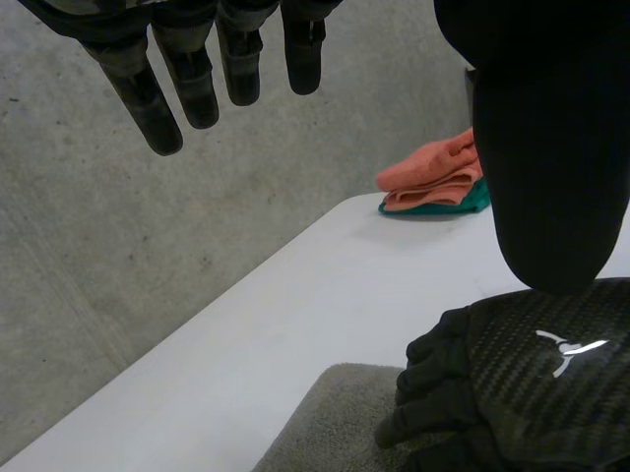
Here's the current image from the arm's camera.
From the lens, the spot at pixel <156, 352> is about 25.0 in away.
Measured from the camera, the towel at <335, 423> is 11.7 in away.
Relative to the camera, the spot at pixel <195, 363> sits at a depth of 21.6 in.
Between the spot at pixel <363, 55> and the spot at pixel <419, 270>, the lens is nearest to the spot at pixel <419, 270>.
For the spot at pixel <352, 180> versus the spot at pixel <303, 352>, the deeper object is the spot at pixel <352, 180>.
